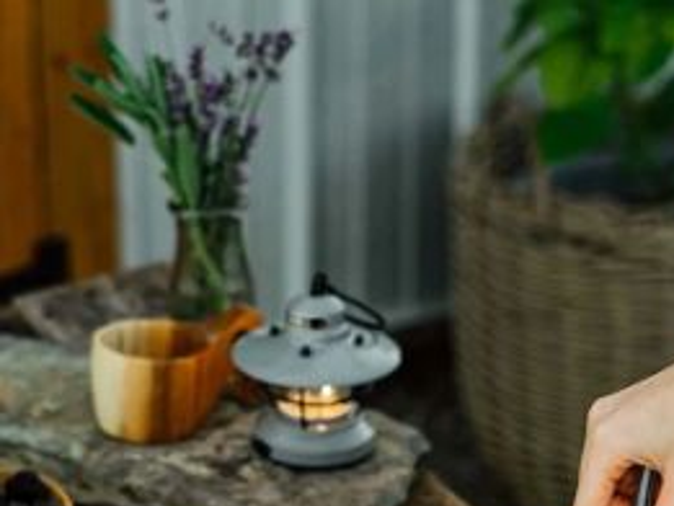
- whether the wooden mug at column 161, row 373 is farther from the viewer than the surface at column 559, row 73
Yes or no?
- no
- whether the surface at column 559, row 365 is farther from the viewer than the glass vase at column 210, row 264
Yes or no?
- yes
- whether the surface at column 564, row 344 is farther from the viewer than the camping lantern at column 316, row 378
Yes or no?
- yes
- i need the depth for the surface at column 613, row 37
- ~306.2 cm
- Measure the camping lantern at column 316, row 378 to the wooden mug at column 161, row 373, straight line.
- ~12.6 cm
